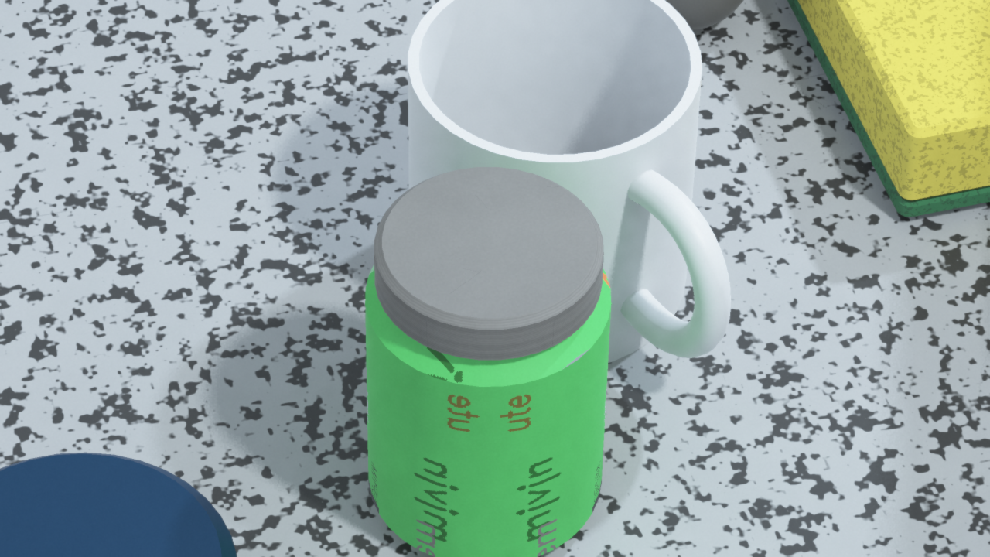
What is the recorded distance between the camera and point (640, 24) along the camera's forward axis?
0.972m

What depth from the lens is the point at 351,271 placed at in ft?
3.285

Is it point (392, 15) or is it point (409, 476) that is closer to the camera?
point (409, 476)

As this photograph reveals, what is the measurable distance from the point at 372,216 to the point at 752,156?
0.382ft

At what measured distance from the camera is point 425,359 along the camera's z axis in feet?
2.855

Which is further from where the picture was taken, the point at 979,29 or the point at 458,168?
the point at 979,29

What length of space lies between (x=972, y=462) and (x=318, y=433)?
0.591 feet

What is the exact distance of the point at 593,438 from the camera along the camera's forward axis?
2.976 ft

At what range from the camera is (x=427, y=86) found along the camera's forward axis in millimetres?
968

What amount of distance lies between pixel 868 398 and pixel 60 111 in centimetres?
26.2

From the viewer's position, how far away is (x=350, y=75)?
1060 mm

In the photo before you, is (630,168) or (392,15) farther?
(392,15)

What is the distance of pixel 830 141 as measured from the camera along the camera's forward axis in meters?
1.042

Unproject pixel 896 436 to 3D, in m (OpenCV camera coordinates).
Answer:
(0.111, 0.044, 0.960)

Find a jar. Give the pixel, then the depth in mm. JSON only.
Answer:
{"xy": [486, 364], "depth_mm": 867}

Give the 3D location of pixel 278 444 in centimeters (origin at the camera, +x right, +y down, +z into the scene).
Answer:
(-5.9, 4.6, 95.4)

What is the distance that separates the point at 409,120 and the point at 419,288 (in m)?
0.100

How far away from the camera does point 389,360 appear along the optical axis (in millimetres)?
878
